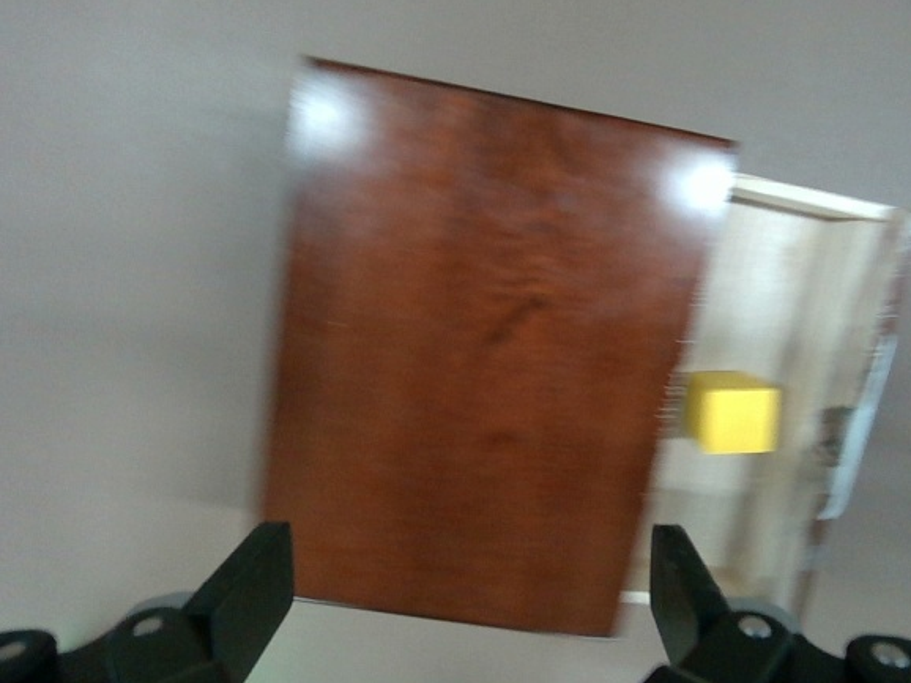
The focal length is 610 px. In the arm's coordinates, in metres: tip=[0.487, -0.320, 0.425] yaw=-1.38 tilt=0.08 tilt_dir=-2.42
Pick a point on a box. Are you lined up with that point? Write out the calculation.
Box: pixel (475, 350)
Where the gripper would land: (478, 371)
Gap right in the picture ≈ -0.002 m
Gap up in the picture ≈ 0.014 m
Picture right, in the arm's axes = (cos(yaw), sin(yaw)) = (cos(-1.38), sin(-1.38)) = (0.190, -0.982)
Picture up, in the arm's axes = (-sin(yaw), cos(yaw)) = (0.982, 0.190)
Move = gap right × picture right + gap up × picture up = -0.002 × (0.190, -0.982) + 0.014 × (0.982, 0.190) = (0.013, 0.005) m
Target = tip + move = (0.487, -0.320) + (0.013, 0.005) = (0.500, -0.315) m
Distance to move = √(0.013² + 0.005²) = 0.014 m
Lined up (within 0.02 m)? 0.014 < 0.02, so yes
